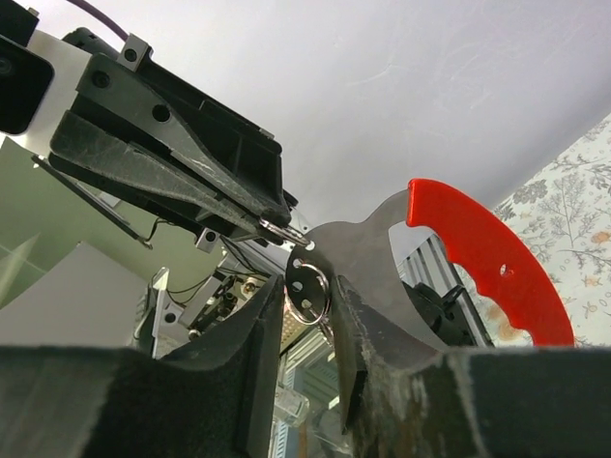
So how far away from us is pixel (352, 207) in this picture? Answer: ~79.9 cm.
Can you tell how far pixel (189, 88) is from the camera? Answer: ~20.4 cm.
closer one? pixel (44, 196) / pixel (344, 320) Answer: Pixel (344, 320).
